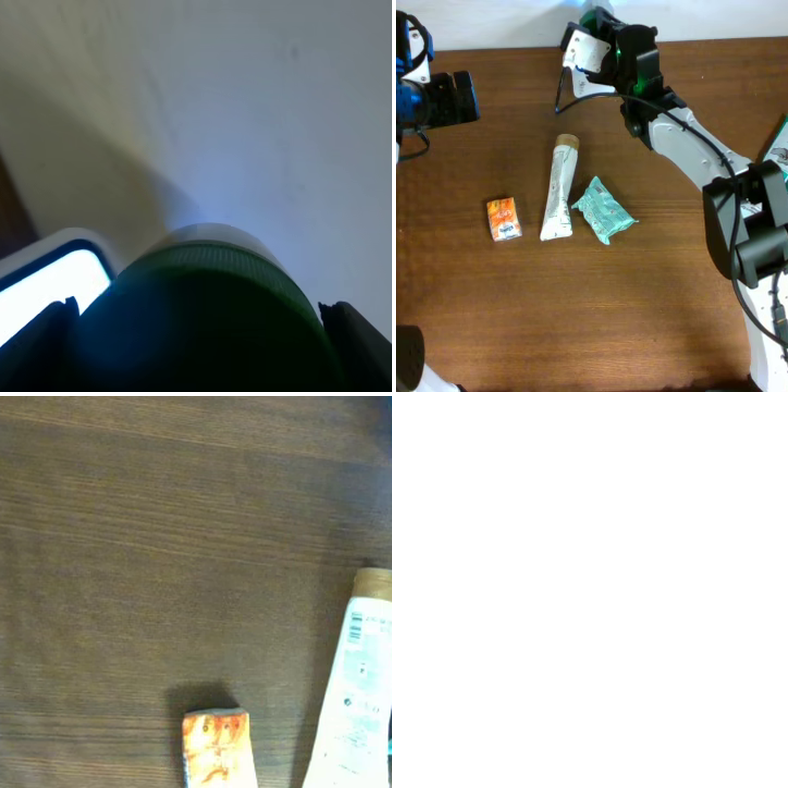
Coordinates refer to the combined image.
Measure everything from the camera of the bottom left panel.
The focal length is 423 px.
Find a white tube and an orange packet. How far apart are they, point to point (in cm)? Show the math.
White tube: at (366, 671), depth ≈ 34.0 cm
Orange packet: at (217, 747), depth ≈ 32.8 cm
Gap across the image ≈ 13.3 cm
Depth gap = 34.0 − 32.8 = 1.2 cm
Straight-line distance = √(gap across the image² + depth gap²) = √(13.3² + 1.2²) = 13.4 cm
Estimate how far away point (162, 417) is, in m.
0.39
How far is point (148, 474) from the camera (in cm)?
38.0
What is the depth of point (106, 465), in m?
0.38
